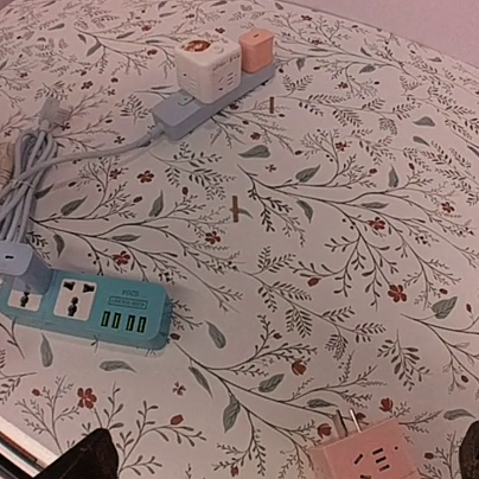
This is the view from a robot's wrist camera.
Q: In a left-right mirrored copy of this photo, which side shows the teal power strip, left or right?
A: right
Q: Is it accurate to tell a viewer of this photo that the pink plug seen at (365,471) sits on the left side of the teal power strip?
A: no
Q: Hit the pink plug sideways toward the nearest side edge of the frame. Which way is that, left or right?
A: right
